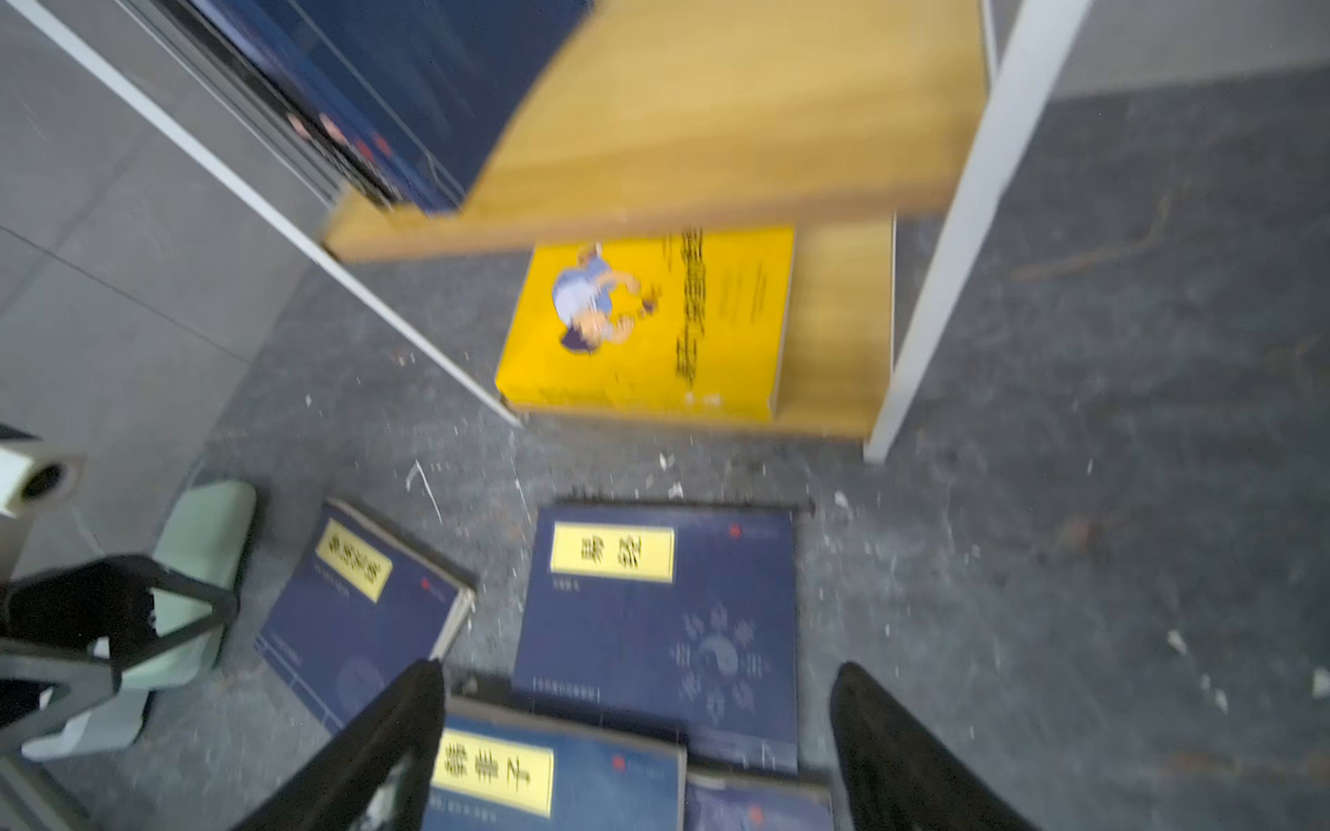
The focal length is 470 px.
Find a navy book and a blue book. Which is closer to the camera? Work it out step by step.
Navy book: at (658, 624), depth ≈ 30.5 cm
Blue book: at (371, 610), depth ≈ 37.8 cm
Depths: 30.5 < 37.8
Closer: navy book
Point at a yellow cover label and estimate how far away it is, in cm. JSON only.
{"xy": [353, 558], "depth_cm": 40.4}
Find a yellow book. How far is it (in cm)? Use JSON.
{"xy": [648, 324], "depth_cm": 33.3}
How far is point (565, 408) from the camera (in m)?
0.36
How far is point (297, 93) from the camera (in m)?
0.18
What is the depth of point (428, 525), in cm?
40.9
